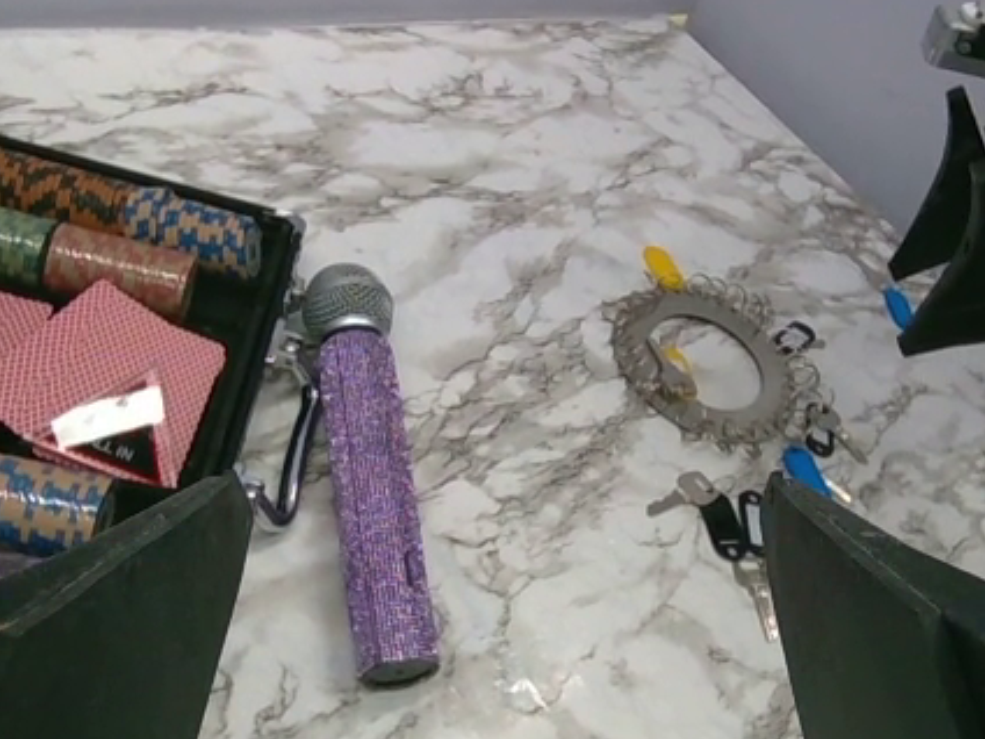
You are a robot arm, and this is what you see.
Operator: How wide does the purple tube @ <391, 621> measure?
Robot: Around 1.5 inches.
